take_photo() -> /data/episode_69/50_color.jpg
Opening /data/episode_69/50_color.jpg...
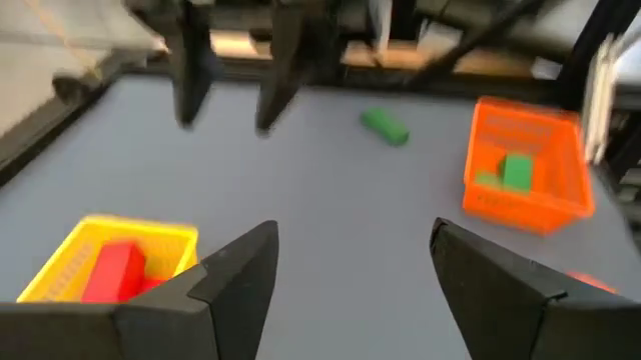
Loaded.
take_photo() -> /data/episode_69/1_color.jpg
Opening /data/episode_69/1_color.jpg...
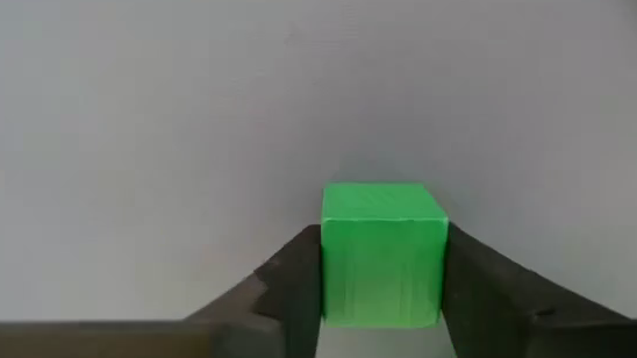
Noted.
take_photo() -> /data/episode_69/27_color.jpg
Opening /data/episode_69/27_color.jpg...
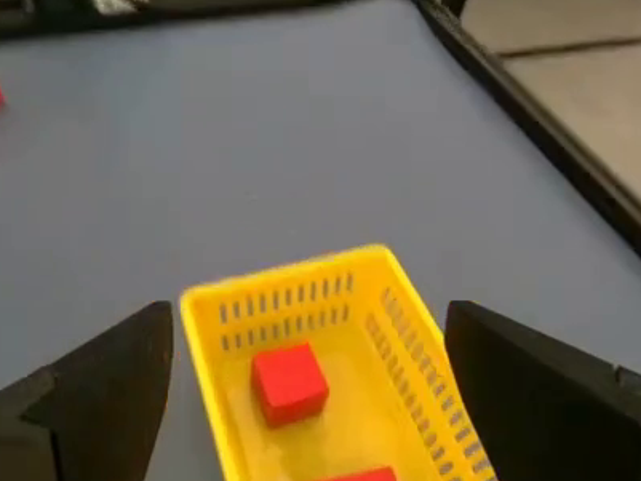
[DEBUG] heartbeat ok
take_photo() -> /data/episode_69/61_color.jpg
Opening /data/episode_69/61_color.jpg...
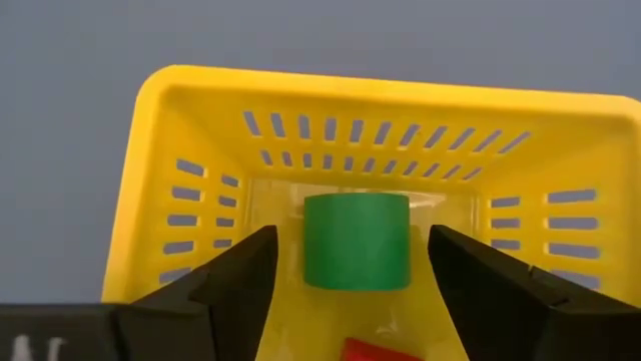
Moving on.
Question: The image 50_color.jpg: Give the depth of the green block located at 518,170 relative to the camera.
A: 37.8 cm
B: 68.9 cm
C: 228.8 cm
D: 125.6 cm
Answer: A

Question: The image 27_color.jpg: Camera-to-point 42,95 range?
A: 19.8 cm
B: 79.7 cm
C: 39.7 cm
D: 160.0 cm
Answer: C

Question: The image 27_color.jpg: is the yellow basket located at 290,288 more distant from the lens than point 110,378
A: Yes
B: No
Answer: A

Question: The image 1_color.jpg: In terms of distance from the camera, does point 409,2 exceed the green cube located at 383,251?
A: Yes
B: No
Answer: A

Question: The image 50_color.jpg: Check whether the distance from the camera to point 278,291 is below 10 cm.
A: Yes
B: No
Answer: B

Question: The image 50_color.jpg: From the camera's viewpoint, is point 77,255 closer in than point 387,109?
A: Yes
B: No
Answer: A

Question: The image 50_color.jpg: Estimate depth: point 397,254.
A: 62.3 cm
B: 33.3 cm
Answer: B

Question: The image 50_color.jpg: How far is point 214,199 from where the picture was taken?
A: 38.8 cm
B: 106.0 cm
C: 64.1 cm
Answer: A

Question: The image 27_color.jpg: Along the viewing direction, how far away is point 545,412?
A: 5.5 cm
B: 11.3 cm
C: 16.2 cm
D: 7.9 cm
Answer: D

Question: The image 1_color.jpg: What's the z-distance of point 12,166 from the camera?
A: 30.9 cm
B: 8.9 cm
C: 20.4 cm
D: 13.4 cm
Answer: D

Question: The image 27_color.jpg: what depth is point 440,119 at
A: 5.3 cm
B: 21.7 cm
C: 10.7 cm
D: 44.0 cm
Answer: D

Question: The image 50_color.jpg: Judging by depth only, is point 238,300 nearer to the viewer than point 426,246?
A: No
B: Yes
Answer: B

